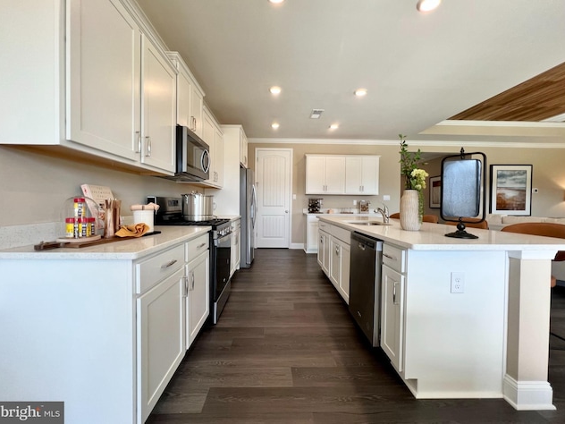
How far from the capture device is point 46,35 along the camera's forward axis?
97 cm

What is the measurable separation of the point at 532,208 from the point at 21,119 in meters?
8.58

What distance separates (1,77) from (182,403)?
1740 millimetres

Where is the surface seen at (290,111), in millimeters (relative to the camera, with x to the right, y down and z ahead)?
(138, -1627, 3880)

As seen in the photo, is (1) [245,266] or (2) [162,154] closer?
(2) [162,154]

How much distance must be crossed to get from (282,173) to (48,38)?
15.9ft

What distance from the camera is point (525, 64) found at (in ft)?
8.27

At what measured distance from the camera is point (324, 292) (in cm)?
300

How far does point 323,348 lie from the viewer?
1.84 meters

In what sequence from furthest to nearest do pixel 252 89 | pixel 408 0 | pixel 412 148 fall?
pixel 412 148
pixel 252 89
pixel 408 0

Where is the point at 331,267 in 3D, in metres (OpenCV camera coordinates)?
(0.61, 0.70, 3.02)

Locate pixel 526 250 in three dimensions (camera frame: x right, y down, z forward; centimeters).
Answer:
(131, 20, 130)

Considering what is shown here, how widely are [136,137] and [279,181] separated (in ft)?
14.1

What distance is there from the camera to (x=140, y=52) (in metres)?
1.52

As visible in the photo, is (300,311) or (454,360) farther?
(300,311)

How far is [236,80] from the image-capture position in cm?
288

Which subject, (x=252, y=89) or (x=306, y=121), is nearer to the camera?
(x=252, y=89)

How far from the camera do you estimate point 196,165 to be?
2.39 meters

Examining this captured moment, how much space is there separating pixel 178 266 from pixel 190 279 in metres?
0.24

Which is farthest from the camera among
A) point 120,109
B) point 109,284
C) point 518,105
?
point 518,105

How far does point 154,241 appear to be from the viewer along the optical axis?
130cm

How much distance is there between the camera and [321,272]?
3.86m

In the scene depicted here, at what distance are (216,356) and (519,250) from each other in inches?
78.2
